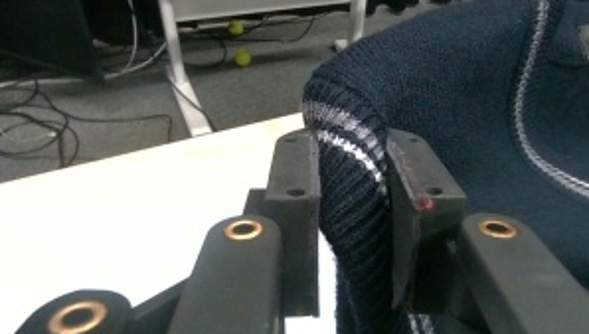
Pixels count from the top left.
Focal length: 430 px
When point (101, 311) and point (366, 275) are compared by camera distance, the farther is point (366, 275).
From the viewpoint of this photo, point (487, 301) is 2.5 inches away.
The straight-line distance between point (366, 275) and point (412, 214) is 0.9 inches.
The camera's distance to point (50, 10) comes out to 55.3 inches.
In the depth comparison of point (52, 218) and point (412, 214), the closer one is point (412, 214).
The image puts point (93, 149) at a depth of 56.6 inches.
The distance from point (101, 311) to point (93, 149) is 59.4 inches.
